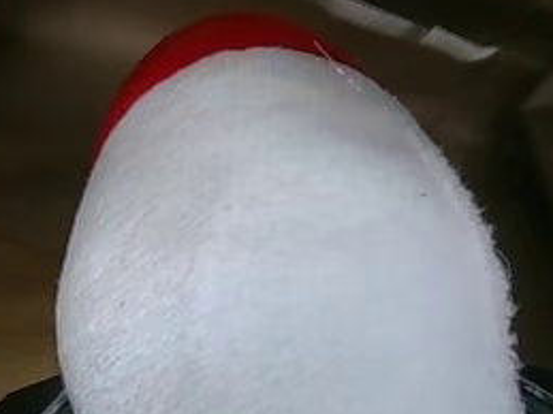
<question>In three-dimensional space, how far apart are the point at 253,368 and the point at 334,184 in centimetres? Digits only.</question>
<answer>2.0</answer>
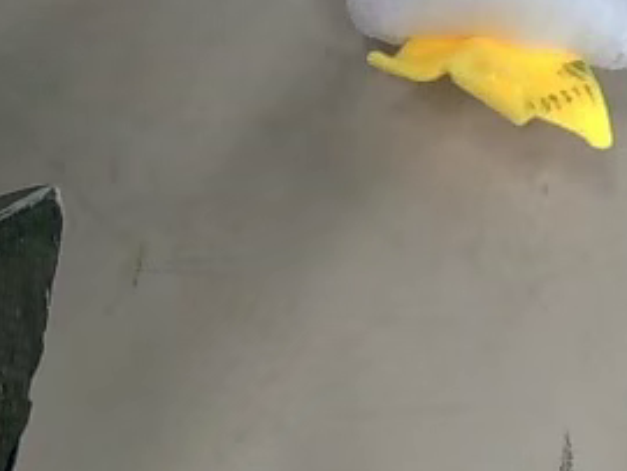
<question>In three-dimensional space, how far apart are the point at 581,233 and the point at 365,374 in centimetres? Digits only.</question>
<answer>6.3</answer>
